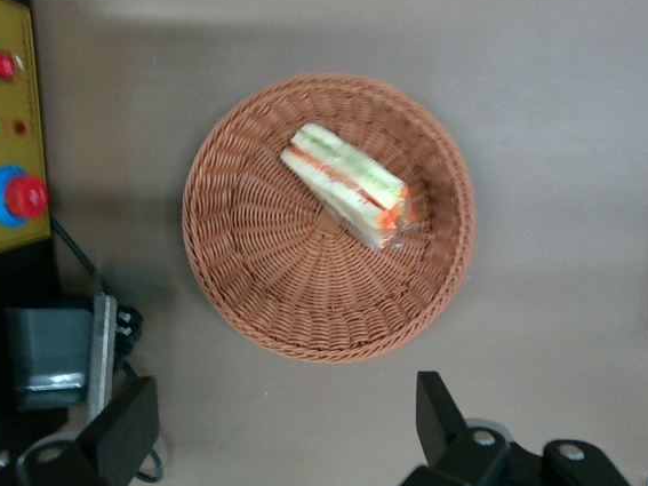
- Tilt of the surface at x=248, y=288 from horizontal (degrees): 55
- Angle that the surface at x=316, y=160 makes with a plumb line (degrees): 44
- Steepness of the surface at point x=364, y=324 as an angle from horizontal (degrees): 59
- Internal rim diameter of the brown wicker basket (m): 0.273
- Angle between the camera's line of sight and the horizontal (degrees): 78
